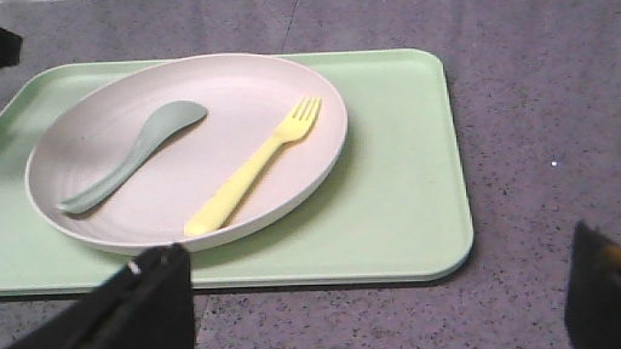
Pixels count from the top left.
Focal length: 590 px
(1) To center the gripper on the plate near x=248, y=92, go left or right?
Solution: left
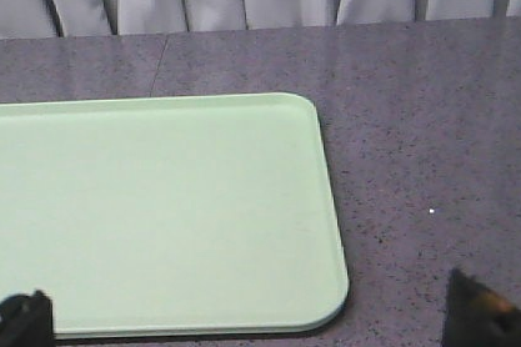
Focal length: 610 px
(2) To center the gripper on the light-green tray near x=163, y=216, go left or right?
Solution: left
